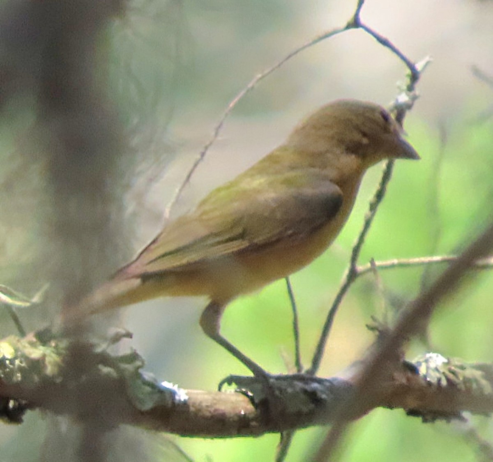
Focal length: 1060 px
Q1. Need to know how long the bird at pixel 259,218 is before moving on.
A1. That's around 12.3 centimetres.

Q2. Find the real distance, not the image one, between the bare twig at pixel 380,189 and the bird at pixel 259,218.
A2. Roughly 4.1 centimetres in a straight line.

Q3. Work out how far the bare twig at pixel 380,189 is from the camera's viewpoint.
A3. Roughly 32.3 centimetres.

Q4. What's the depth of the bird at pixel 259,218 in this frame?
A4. It's about 33.9 centimetres away.

